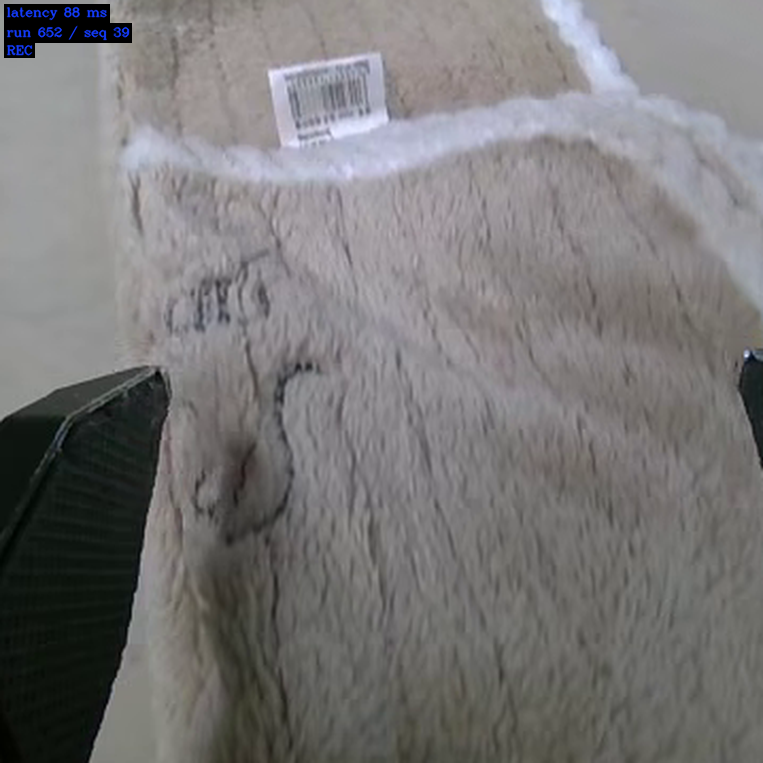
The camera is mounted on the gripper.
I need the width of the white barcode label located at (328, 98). Around 15 millimetres
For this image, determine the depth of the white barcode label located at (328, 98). Around 162 millimetres
